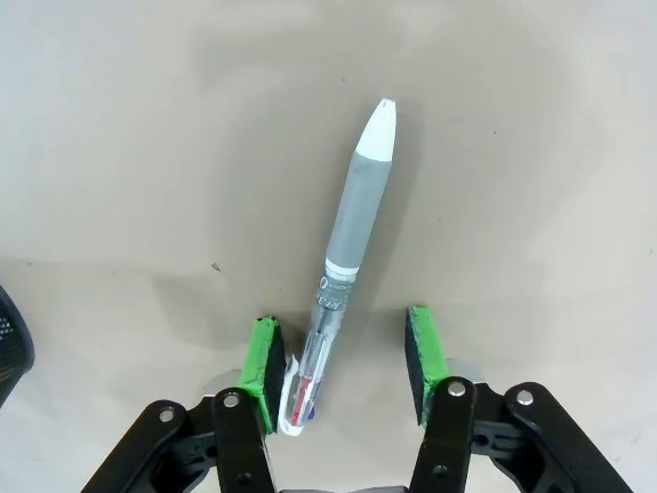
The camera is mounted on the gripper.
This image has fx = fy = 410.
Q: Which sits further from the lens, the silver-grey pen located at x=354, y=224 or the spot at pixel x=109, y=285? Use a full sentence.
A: Of the spot at pixel x=109, y=285 and the silver-grey pen located at x=354, y=224, the more distant from the viewpoint is the spot at pixel x=109, y=285.
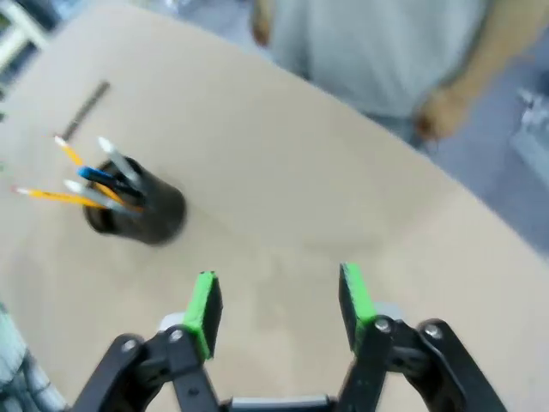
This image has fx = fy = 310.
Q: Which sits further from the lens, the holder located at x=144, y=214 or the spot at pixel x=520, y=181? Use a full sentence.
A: Of the spot at pixel x=520, y=181 and the holder located at x=144, y=214, the more distant from the viewpoint is the spot at pixel x=520, y=181.
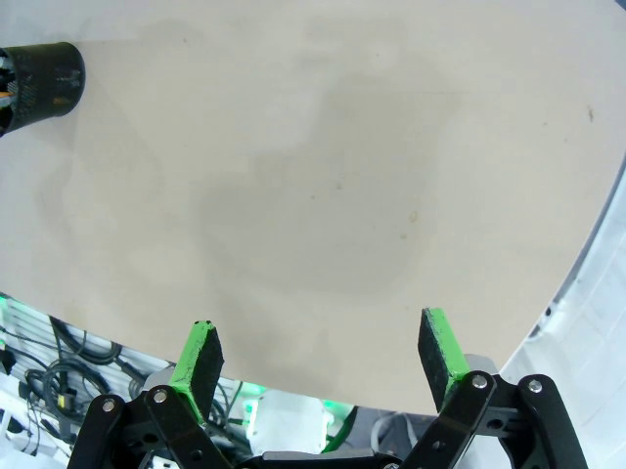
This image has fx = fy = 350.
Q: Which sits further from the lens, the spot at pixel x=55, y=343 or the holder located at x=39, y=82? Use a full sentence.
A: Of the holder located at x=39, y=82 and the spot at pixel x=55, y=343, the more distant from the viewpoint is the spot at pixel x=55, y=343.
